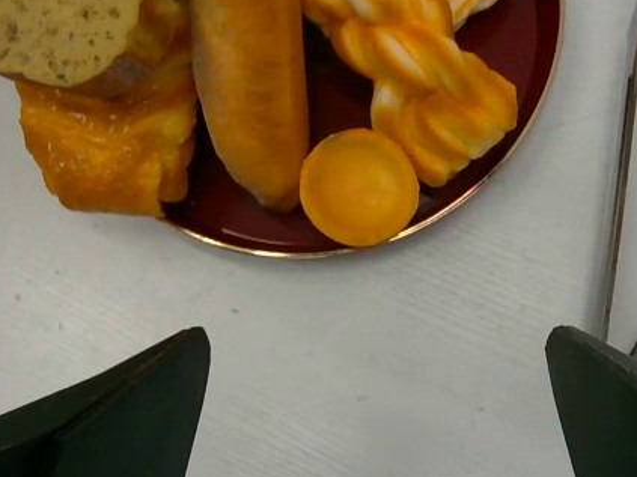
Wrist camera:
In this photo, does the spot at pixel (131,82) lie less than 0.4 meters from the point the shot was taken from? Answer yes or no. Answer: Yes.
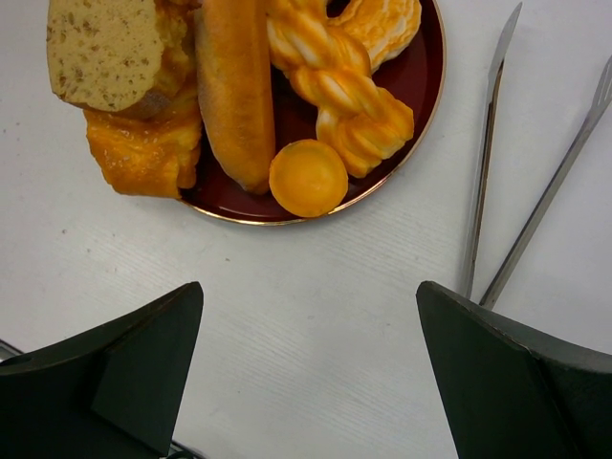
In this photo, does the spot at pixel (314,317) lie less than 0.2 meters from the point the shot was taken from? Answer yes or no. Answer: No.
